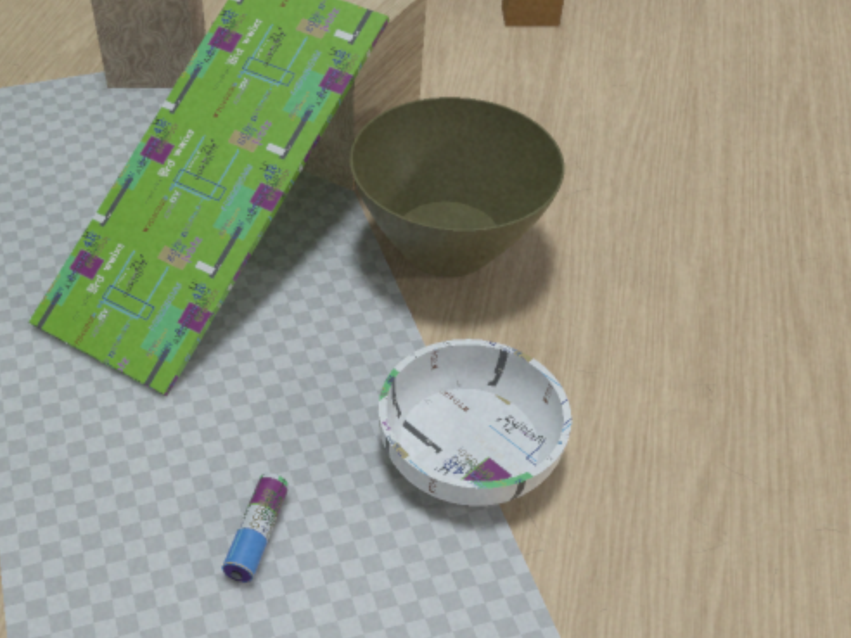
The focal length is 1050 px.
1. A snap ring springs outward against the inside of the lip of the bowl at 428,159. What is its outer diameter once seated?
108 mm
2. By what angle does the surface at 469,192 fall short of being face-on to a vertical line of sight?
58 deg
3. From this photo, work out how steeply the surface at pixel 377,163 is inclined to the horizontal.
65 deg
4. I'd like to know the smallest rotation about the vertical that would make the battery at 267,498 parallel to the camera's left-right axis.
76 deg
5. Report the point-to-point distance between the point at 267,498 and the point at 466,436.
103 mm
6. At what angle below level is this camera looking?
46 deg
